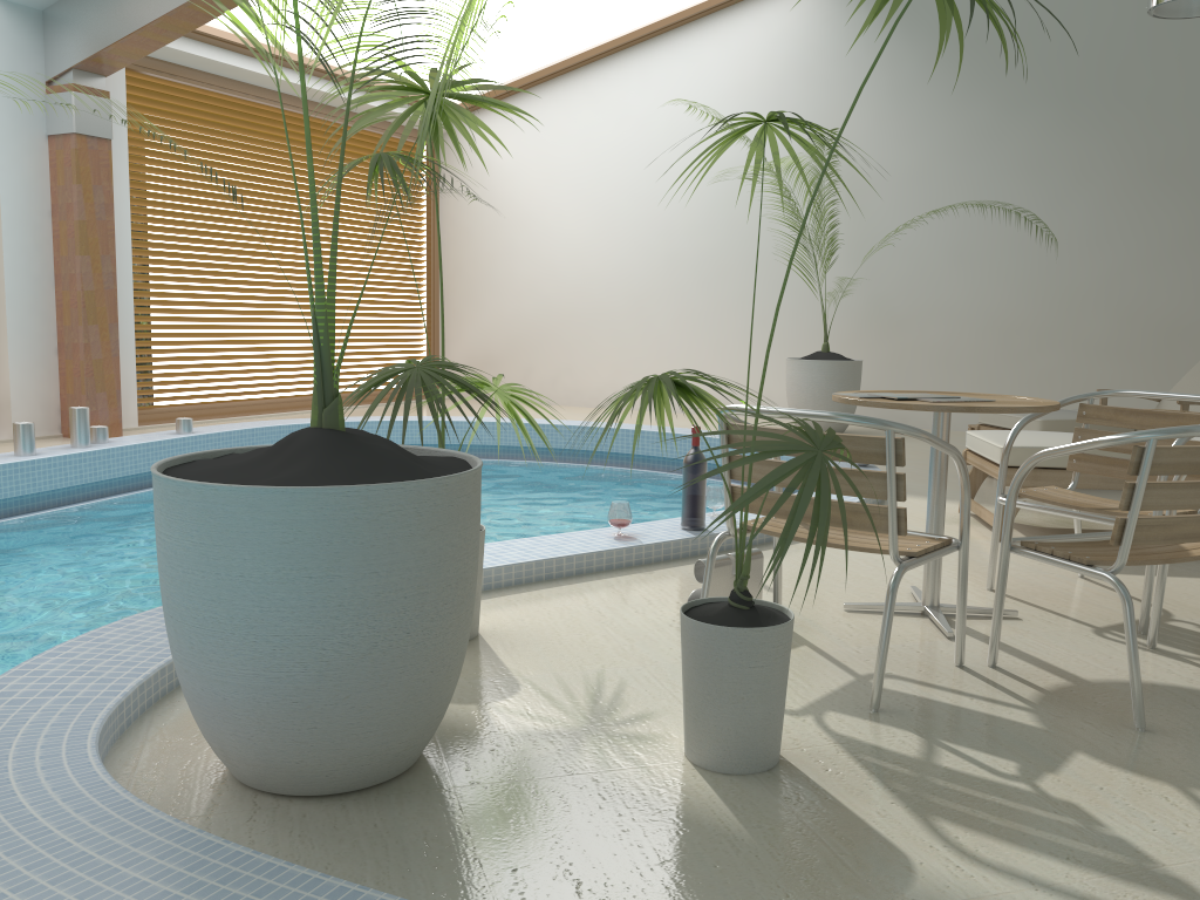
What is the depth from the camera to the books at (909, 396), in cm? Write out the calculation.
Edges: (868, 396), (961, 397)
Real span across the line of sight ≈ 29.8 cm
Span in pixels = √((961 - 868)² + (397 - 396)²) = 93 px
Focal length ≈ 1040 px
Distance from the camera = focal length × real span / span in pixels = 1040 × 29.8 / 93 = 333.2 cm
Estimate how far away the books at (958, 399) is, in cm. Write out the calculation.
Edges: (913, 398), (992, 398)
Real span across the line of sight ≈ 25.0 cm
Span in pixels = 992 - 913 = 79 px
Distance from the camera = focal length × real span / span in pixels = 1040 × 25.0 / 79 = 329.1 cm
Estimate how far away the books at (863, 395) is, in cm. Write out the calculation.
Edges: (833, 395), (892, 395)
Real span across the line of sight ≈ 19.2 cm
Span in pixels = 892 - 833 = 59 px
Distance from the camera = focal length × real span / span in pixels = 1040 × 19.2 / 59 = 338.4 cm
